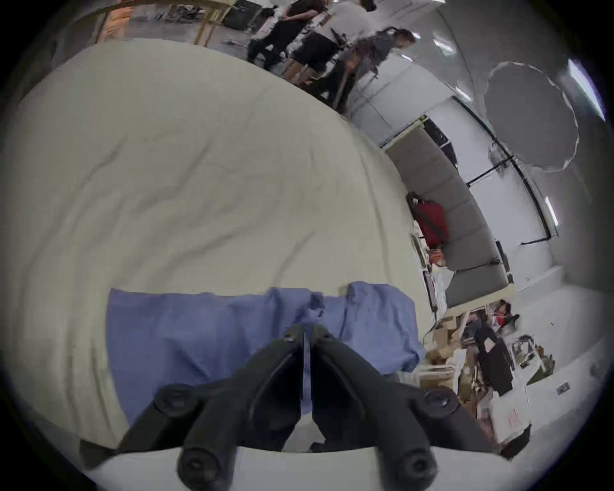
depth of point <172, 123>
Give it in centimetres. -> 18.7
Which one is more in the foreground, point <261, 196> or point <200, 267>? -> point <200, 267>
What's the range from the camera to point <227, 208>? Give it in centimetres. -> 20.3
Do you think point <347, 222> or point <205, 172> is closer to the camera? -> point <205, 172>
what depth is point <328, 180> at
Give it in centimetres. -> 38.7
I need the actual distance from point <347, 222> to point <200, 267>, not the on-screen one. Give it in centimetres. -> 28.3
